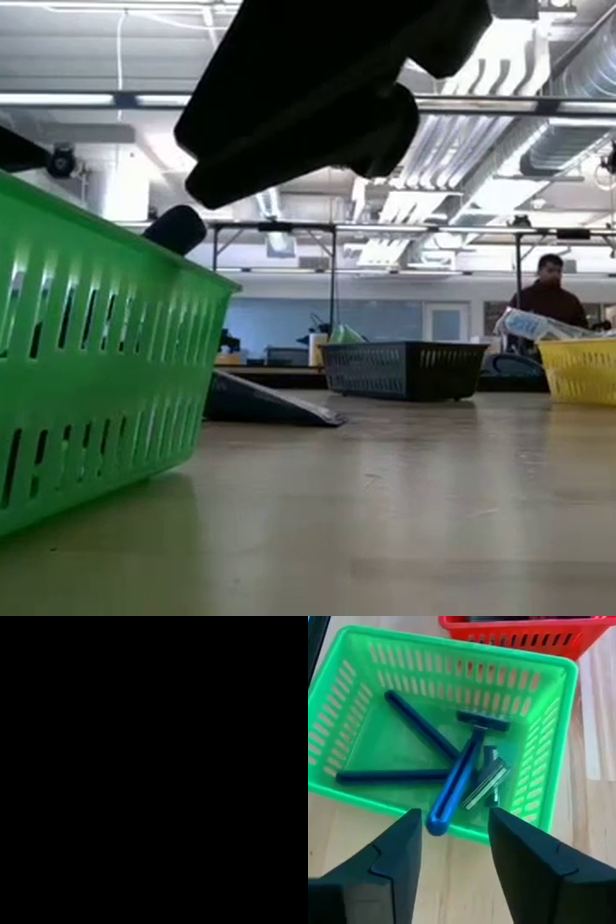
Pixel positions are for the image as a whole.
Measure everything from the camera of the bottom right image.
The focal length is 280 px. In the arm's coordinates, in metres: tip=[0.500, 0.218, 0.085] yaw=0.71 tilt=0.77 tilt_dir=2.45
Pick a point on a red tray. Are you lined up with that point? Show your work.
Red tray: pixel (530, 631)
Spot straight below the gripper: (464, 828)
Offset right in the image ≈ 0.046 m
Offset up in the image ≈ 0.120 m
Image right, in the arm's axes = (cos(yaw), sin(yaw)) = (cos(0.71), sin(0.71)) = (0.758, 0.652)
Image up, in the arm's axes = (-sin(yaw), cos(yaw)) = (-0.652, 0.758)
Move = offset right × image right + offset up × image up = 0.046 × (0.758, 0.652) + 0.120 × (-0.652, 0.758) = (-0.043, 0.121) m
New position = tip + move = (0.500, 0.218) + (-0.043, 0.121) = (0.457, 0.339) m
Length of the move = √((-0.043)² + 0.121²) = 0.128 m
Lined up (within 0.02 m)? 0.128 ≥ 0.02, so no
